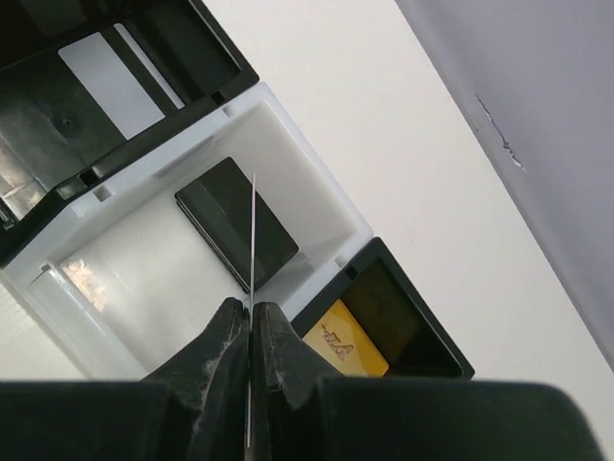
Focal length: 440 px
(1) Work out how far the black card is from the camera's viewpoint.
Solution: 31.4 cm
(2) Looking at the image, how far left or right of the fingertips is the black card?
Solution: left by 2.9 cm
